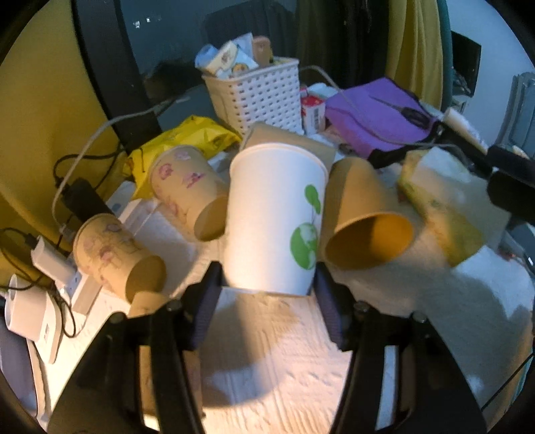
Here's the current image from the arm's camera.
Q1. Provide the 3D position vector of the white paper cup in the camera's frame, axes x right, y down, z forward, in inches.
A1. (0.1, 0.0, 4.0)

